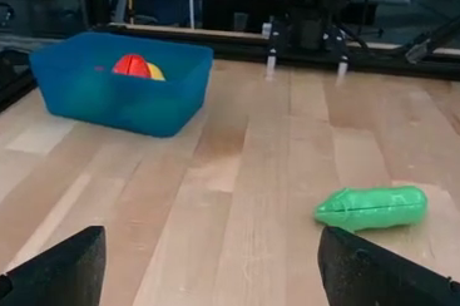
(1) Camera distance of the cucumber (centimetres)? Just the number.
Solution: 30.0
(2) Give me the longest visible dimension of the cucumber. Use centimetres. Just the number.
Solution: 8.3
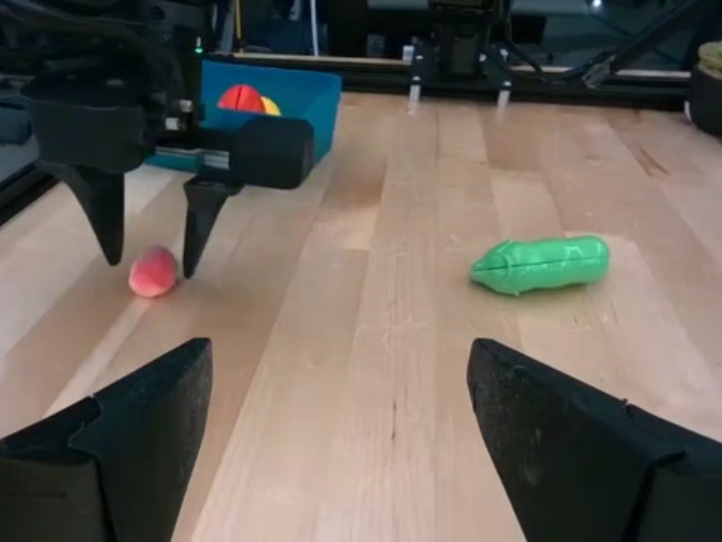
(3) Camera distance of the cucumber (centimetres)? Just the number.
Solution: 29.3
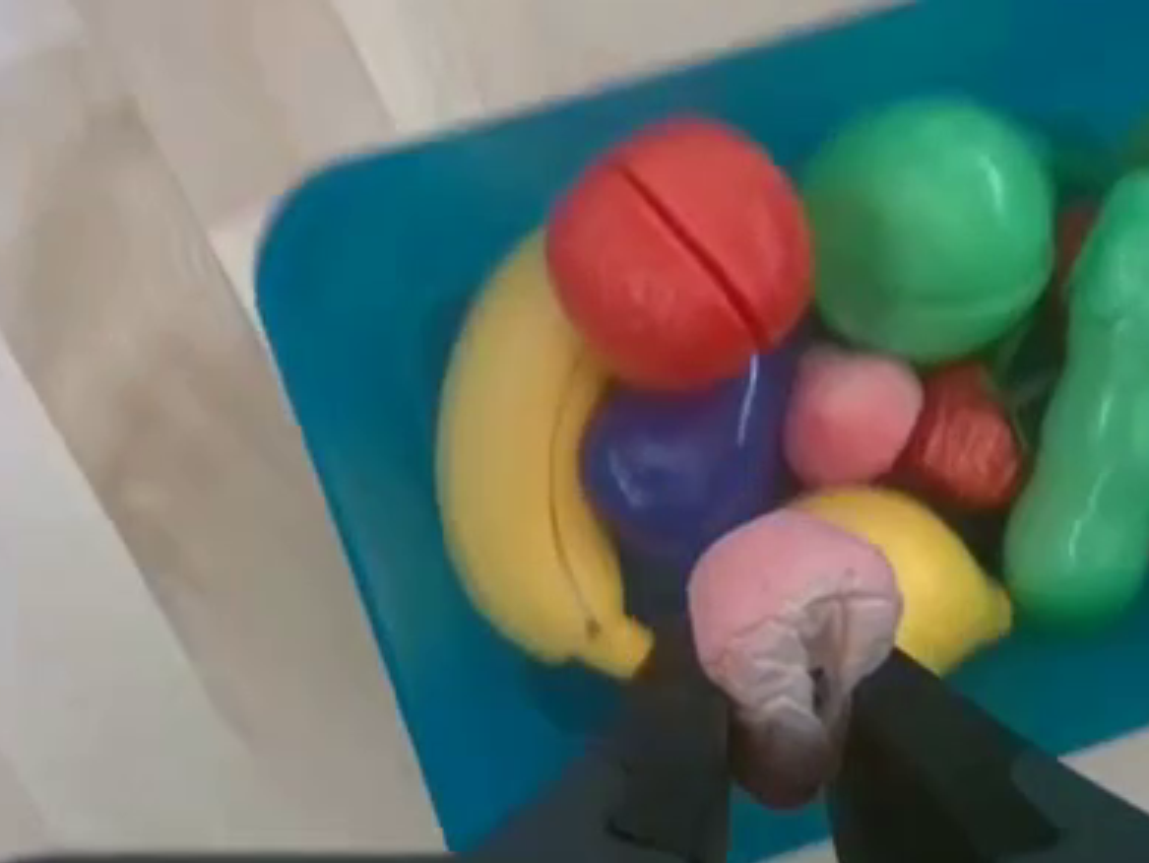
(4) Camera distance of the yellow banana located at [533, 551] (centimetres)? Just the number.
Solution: 18.4
